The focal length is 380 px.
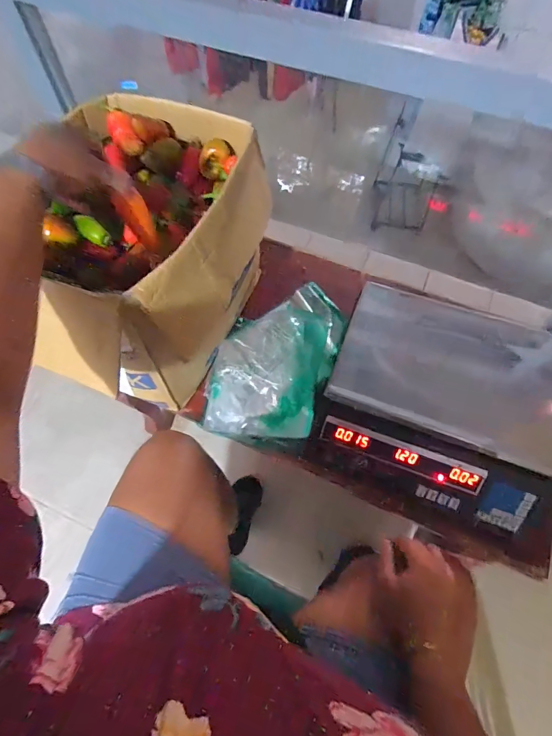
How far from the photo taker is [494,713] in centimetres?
60.9

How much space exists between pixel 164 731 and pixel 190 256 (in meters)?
0.408

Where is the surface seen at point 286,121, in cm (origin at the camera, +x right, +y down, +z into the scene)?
(4.5, -104.9, 161.9)

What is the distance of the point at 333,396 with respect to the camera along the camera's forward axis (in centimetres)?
57.7

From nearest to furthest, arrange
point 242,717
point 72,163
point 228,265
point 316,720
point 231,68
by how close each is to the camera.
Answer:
point 242,717 → point 316,720 → point 72,163 → point 228,265 → point 231,68

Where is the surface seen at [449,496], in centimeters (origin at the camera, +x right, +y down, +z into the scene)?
(25.4, 18.8, 55.7)

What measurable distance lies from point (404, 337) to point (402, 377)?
69 mm

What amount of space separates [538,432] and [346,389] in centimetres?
27.2

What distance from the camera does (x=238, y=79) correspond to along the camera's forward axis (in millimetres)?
1356

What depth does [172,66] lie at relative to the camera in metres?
1.144

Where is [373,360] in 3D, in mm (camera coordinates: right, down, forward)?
(154, -11, 600)

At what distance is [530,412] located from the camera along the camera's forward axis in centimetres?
55.1

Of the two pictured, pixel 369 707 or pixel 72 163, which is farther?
pixel 72 163

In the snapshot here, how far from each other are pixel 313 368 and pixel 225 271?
234 millimetres

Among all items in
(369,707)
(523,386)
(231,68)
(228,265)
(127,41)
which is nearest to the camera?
(369,707)

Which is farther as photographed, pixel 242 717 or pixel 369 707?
pixel 369 707

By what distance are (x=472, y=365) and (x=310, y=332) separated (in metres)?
0.269

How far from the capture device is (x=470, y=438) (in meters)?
0.556

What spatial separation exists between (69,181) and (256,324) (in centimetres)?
40.7

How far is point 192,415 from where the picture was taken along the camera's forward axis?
65.5cm

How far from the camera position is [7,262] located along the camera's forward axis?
0.994ft

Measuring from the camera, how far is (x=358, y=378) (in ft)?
1.936

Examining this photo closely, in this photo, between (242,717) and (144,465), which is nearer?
(242,717)
